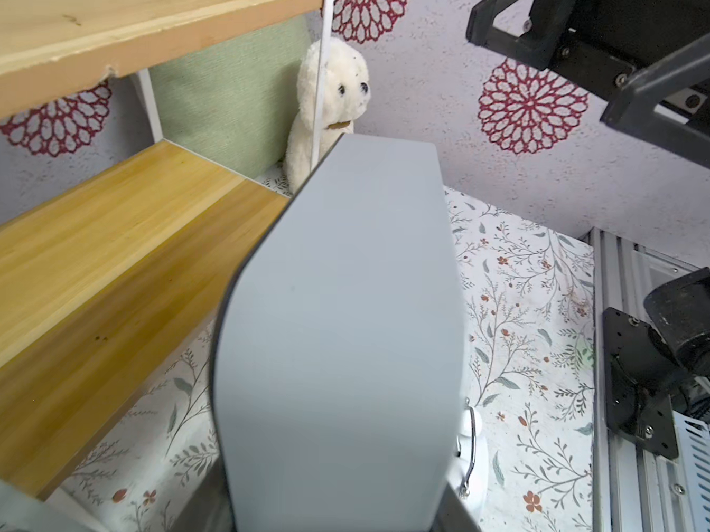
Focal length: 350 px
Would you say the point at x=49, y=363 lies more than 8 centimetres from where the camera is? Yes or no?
yes

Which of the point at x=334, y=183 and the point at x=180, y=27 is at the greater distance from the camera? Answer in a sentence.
Depth comparison of the point at x=334, y=183 and the point at x=180, y=27: the farther is the point at x=180, y=27.

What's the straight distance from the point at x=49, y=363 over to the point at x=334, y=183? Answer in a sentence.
The point at x=49, y=363 and the point at x=334, y=183 are 22.2 centimetres apart.

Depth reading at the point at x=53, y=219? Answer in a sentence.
The photo places the point at x=53, y=219 at a depth of 27.4 centimetres.

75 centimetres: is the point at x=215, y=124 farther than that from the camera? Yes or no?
no

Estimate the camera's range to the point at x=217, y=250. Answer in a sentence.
The z-distance from the camera to the point at x=217, y=250 is 28.8 centimetres.

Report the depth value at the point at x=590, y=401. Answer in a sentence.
The depth of the point at x=590, y=401 is 46.1 centimetres.

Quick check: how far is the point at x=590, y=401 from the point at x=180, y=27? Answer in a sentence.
The estimated distance from the point at x=180, y=27 to the point at x=590, y=401 is 54.3 centimetres.

